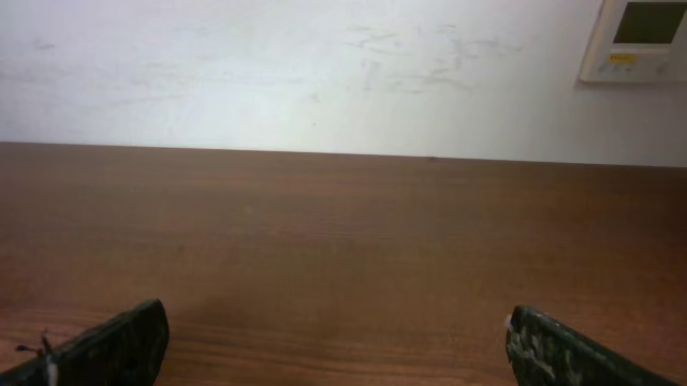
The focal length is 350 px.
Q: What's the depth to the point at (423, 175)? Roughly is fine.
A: 22 inches
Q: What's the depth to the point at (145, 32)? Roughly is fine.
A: 22 inches
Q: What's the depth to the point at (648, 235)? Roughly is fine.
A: 17 inches
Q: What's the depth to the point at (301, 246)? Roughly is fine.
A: 16 inches
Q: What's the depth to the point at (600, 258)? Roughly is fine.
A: 15 inches
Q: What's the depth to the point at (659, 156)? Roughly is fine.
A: 24 inches
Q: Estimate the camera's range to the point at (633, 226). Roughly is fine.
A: 17 inches
